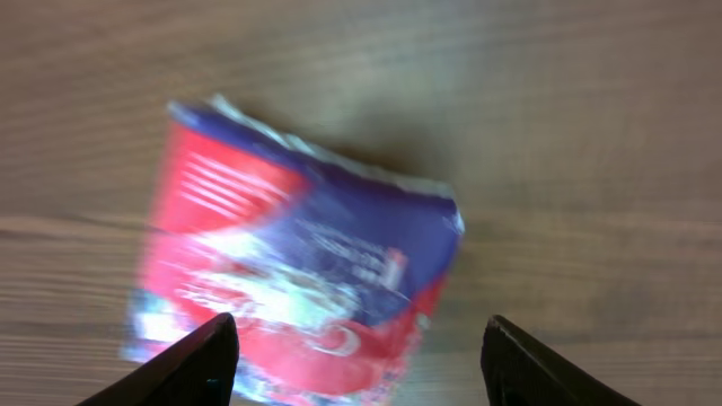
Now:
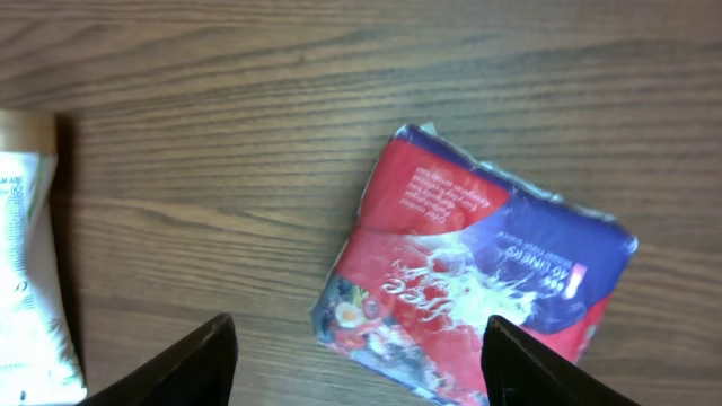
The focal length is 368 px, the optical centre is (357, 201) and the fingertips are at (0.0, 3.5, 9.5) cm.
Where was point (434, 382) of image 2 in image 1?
[260, 386]
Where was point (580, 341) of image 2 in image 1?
[405, 332]
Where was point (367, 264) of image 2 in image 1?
[158, 270]
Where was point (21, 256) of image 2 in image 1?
out of view
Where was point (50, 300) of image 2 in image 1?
out of view
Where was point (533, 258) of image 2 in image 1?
[339, 247]
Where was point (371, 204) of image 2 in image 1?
[160, 203]
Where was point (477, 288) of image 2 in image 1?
[284, 285]
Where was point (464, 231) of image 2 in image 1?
[255, 224]
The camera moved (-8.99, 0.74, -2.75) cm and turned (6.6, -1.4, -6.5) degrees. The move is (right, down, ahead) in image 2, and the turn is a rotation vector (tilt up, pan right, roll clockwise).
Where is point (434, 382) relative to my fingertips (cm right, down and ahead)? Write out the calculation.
In image 1: (260, 386)
Lens distortion: small
Corrected for the turn = (260, 386) rotated by (-6.6, 1.4, 6.5) degrees = (240, 428)
Shift in x = 240 - 434 = -194 px
Pixels from centre = 240 - 357 = -117 px
Depth = (focal length * move right - pixels from centre * move ahead) / shift = (368 * (-8.99) - (-117) * (-2.75)) / (-194) = (-3308.32 - 321.75) / (-194) = -3630.07 / (-194) = 18.7 cm
Right of the camera = (x - centre x) * depth / focal length = (434 - 357) * 18.7 / 368 = 3.9 cm
Down from the camera = (y - centre y) * depth / focal length = (382 - 201) * 18.7 / 368 = 9.2 cm
Offset = (right, down, depth) - fingertips = (3.9, 9.2, 18.7) - (0.0, 3.5, 9.5) = (3.9, 5.7, 9.2) cm
Between the fingers? no
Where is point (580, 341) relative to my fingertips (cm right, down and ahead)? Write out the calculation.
In image 1: (405, 332)
Lens distortion: small
Corrected for the turn = (405, 332) rotated by (-6.6, 1.4, 6.5) degrees = (398, 388)
Shift in x = 398 - 580 = -182 px
Pixels from centre = 398 - 357 = 41 px
Depth = (focal length * move right - pixels from centre * move ahead) / shift = (368 * (-8.99) - 41 * (-2.75)) / (-182) = (-3308.32 - (-112.75)) / (-182) = -3195.57 / (-182) = 17.6 cm
Right of the camera: about 10.8 cm
Down from the camera: about 6.8 cm
Offset = (right, down, depth) - fingertips = (10.8, 6.8, 17.6) - (0.0, 3.5, 9.5) = (10.8, 3.3, 8.1) cm
Between the fingers? no
